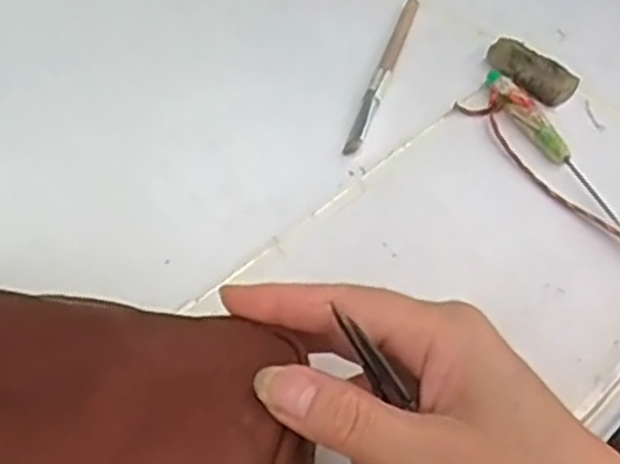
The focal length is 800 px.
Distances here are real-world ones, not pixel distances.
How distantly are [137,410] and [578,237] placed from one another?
0.748ft

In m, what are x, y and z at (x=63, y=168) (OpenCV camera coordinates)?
(-0.126, -0.032, 0.415)

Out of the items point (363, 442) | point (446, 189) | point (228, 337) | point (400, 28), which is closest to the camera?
point (363, 442)

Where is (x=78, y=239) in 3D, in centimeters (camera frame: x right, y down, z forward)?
(-10.9, 0.4, 38.1)

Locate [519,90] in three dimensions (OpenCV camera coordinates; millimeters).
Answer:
(111, -75, 426)

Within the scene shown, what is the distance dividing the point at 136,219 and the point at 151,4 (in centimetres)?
18.0

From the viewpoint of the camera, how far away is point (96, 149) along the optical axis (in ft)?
1.391

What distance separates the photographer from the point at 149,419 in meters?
0.241

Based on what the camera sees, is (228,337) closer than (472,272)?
Yes

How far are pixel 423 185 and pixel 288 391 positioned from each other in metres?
0.177

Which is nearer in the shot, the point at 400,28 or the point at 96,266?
the point at 96,266

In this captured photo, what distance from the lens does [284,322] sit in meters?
0.274

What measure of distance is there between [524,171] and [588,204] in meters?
0.037

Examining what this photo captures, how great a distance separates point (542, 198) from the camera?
39.1 cm

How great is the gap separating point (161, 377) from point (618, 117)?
291 mm

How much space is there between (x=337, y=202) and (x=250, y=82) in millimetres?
107

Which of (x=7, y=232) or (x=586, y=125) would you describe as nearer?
(x=7, y=232)

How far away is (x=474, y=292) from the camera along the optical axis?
359 mm

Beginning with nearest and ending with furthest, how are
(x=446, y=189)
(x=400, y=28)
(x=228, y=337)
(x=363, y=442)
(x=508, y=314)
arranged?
(x=363, y=442) → (x=228, y=337) → (x=508, y=314) → (x=446, y=189) → (x=400, y=28)

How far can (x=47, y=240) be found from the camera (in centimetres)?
37.9

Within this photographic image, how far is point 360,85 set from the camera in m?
0.444

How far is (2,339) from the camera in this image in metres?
0.256

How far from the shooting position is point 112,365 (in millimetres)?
249
